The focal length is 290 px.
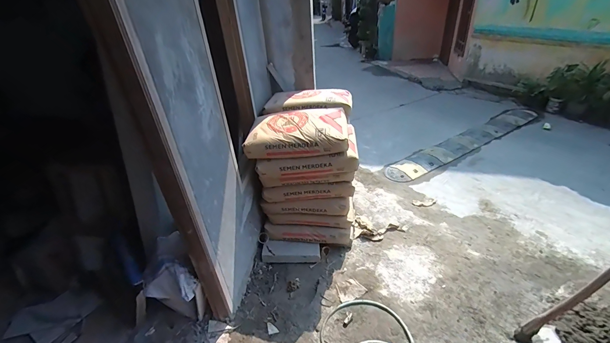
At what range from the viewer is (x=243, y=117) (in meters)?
1.946

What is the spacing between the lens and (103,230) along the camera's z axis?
179.0cm

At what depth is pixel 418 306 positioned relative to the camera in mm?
1660

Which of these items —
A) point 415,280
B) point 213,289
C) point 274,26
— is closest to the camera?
point 213,289

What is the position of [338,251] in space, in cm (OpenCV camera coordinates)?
(23.6, 56.9, 202.9)

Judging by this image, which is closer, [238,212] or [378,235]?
[238,212]

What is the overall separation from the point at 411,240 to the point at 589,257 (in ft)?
4.056

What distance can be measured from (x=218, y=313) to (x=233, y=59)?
56.77 inches

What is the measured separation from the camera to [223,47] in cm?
173.6

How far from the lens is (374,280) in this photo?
5.923 feet

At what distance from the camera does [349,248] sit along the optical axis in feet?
6.735

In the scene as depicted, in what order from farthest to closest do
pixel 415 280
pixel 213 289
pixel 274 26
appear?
pixel 274 26 > pixel 415 280 > pixel 213 289

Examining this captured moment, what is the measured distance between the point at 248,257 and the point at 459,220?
1.791m

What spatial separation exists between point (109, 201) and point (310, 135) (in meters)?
1.293

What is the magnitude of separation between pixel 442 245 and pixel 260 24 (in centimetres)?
207.3

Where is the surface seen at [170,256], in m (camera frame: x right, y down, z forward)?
(-0.662, 0.419, 1.416)

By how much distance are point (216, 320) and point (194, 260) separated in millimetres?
468

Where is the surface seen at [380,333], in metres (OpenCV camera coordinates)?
(0.401, 0.862, 1.521)

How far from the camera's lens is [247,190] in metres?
1.808

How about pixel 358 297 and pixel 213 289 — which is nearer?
pixel 213 289

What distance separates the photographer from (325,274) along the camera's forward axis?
1.877 m

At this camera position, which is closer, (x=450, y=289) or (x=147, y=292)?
(x=147, y=292)

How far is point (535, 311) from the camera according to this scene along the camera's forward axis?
1.722 m
